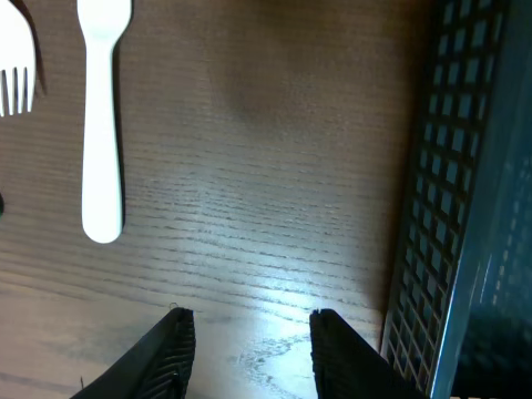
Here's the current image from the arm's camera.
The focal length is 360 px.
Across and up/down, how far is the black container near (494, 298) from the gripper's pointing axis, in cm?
It's 14.4 centimeters to the right and 7.0 centimeters down in the gripper's frame.
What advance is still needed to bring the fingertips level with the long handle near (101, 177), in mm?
I'd say 108 millimeters.
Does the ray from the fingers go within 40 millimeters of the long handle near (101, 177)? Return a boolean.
false
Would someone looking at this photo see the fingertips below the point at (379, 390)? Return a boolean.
False.
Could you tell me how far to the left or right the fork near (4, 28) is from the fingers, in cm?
Probably 11.8 centimeters to the left.
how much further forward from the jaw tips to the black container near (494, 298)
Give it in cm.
Roughly 9.0 centimeters.
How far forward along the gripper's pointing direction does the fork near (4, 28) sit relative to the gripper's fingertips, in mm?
Estimated 122 millimeters.
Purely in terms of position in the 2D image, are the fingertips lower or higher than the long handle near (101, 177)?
In the 2D image, the fingertips appear lower than the long handle near (101, 177).
